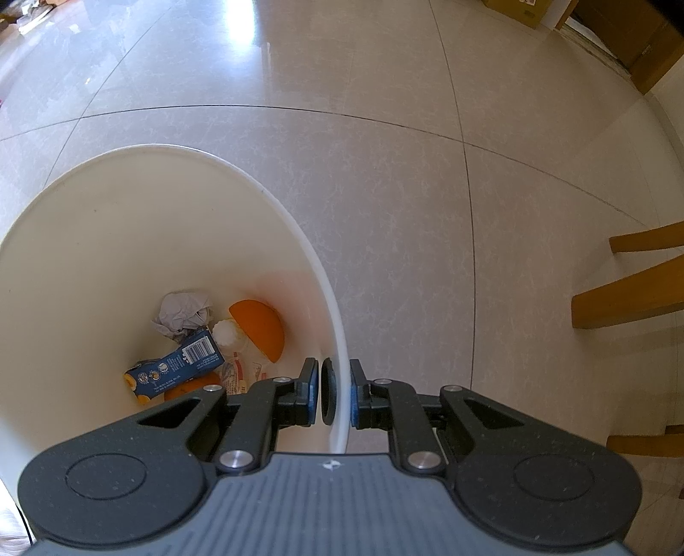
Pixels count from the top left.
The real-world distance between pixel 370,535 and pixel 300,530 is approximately 1.1 centimeters.
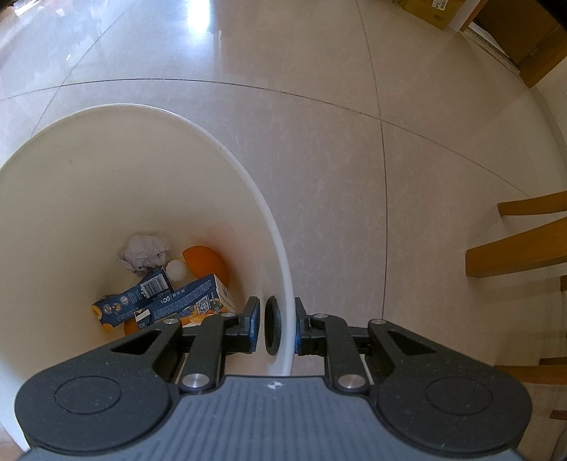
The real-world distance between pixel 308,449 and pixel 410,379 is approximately 3.3 centimeters.
